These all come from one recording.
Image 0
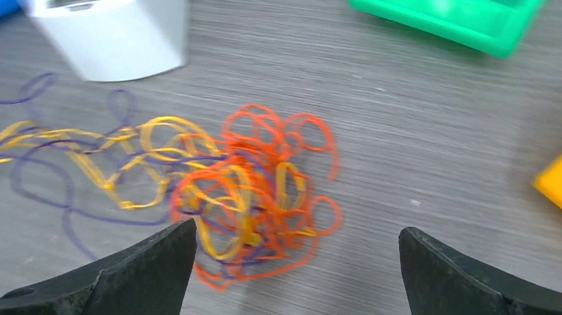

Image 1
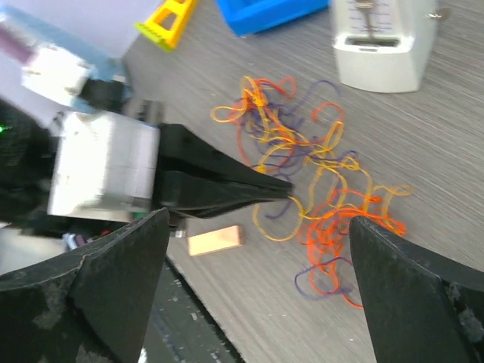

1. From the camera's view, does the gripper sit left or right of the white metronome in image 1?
left
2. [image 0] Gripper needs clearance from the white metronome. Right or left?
right
